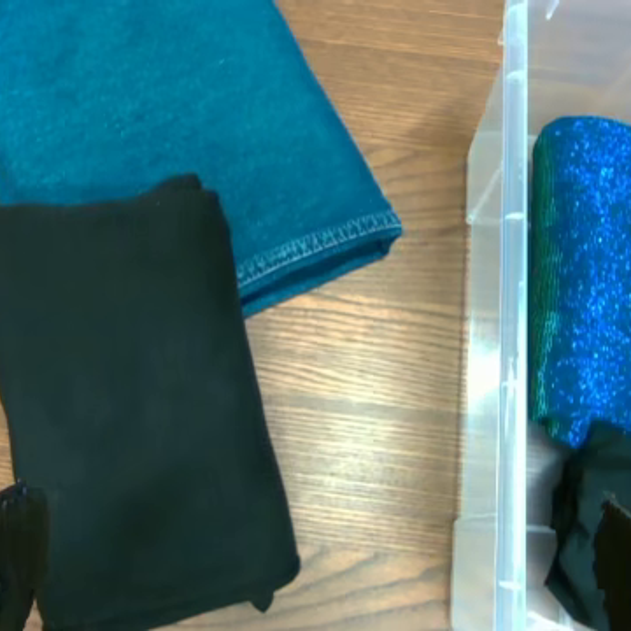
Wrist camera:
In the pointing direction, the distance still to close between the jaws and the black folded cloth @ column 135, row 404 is 0.180 meters.
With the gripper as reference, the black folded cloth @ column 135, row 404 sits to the left.
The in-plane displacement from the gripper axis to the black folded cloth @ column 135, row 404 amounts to 0.098 meters to the left and 0.102 meters down.
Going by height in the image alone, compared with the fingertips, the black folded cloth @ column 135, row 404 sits higher.
